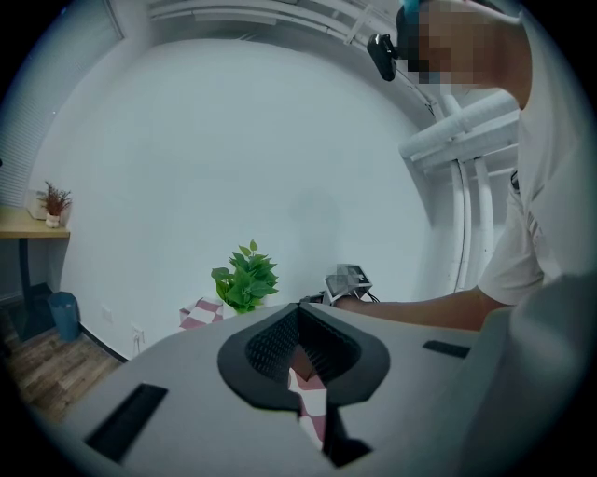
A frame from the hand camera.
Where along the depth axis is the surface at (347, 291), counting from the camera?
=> The depth is 10.7 inches.
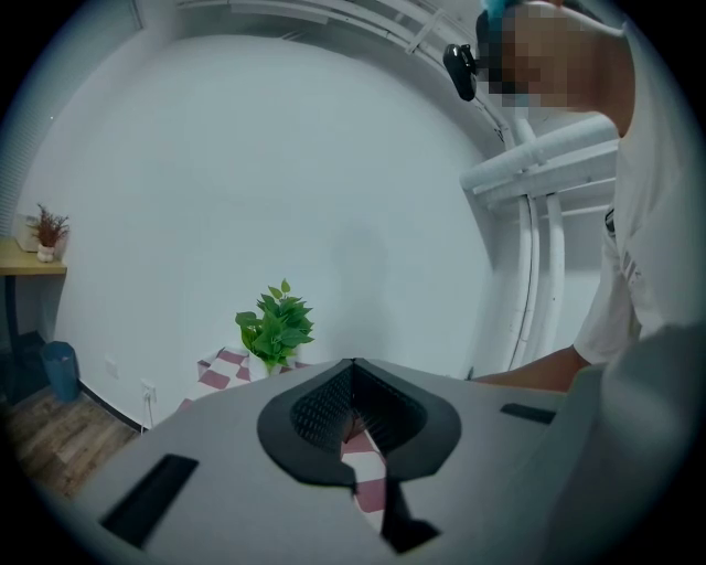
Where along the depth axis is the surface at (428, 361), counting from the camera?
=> The depth is 33.6 inches.
